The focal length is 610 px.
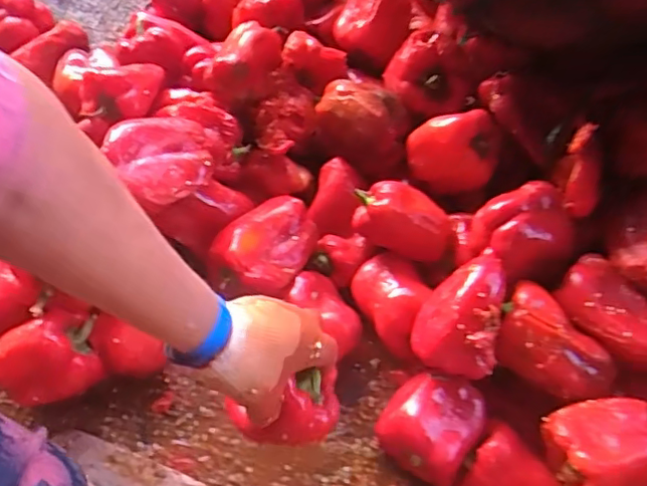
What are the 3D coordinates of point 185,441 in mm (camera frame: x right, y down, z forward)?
(-142, 204, 625)

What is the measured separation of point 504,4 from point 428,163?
0.603ft

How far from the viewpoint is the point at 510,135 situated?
0.682 m

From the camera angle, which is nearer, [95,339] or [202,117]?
[95,339]

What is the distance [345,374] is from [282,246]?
0.523 ft

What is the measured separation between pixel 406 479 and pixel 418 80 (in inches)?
17.37

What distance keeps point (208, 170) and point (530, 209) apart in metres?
0.337

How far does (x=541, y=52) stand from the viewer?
2.242 feet

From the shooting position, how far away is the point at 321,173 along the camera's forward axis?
737 millimetres

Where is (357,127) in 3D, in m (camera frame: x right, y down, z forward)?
(0.039, -0.135, 0.706)

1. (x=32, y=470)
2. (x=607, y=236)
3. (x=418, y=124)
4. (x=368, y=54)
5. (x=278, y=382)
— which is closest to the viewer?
(x=32, y=470)

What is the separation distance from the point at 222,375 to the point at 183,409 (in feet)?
0.708

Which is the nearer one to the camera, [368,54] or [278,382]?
[278,382]

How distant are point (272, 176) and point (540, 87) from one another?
32.2 cm

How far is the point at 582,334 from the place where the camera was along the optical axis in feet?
1.940

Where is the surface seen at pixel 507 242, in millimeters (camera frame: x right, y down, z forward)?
(184, -1, 606)

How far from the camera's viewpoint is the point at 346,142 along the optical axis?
0.726 meters

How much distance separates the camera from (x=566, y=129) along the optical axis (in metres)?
0.659

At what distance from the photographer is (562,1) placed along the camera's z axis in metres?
0.622

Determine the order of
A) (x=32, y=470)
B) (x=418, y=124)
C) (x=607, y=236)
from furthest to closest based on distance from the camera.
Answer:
(x=418, y=124), (x=607, y=236), (x=32, y=470)

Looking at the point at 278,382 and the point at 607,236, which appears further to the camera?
the point at 607,236

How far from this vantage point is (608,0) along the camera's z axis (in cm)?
60.8

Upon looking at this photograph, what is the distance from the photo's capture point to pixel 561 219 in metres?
0.643
